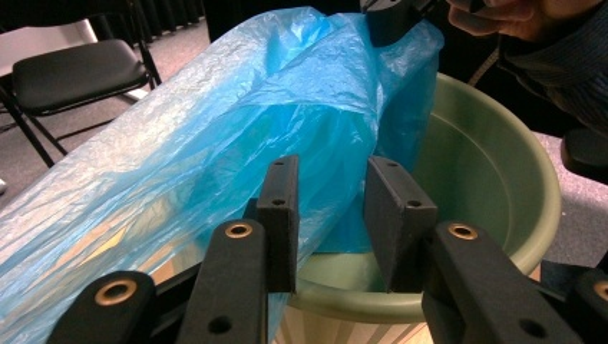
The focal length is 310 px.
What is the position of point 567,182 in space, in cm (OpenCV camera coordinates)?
(107.2, 4.2, 125.9)

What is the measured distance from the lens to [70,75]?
1.000 meters

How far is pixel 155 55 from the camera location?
2.086 m

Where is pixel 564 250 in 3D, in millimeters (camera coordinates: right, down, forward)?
(880, 263, 1044)

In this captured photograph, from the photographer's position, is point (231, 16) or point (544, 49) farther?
point (231, 16)

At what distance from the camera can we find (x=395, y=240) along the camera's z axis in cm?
7.8

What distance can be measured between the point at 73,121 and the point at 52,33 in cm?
41.7

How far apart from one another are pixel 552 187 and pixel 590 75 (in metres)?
0.122

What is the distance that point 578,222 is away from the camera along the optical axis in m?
1.119

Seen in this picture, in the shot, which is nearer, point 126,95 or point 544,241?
point 544,241

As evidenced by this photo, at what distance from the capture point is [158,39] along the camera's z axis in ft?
7.414

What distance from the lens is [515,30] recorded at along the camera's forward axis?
22.4 cm

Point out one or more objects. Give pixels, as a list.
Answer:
- blue bag (215, 144)

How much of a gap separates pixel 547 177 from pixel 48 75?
1.310 meters

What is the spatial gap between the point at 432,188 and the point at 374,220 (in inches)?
7.64

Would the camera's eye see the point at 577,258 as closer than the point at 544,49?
No

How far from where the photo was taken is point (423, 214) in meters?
0.075

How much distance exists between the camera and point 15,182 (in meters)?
1.262
